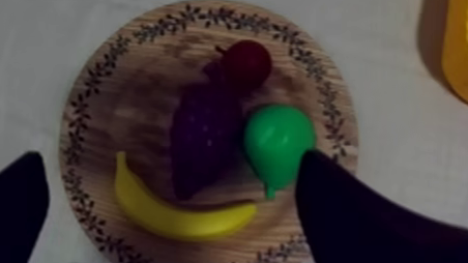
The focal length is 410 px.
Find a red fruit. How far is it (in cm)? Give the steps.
Location: (246, 62)
Edge pixels: (228, 83), (263, 48)
Size in the image = sqrt((263 - 228)^2 + (83 - 48)^2) = 49 px
Real size ≈ 4.8 cm
Depth = focal length * real size / size in the image = 410 * 4.8 / 49 = 40.2 cm
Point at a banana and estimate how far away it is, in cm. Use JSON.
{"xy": [177, 223], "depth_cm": 35.3}
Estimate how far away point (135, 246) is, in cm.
37.5
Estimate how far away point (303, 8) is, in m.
0.421
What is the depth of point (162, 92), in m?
0.415
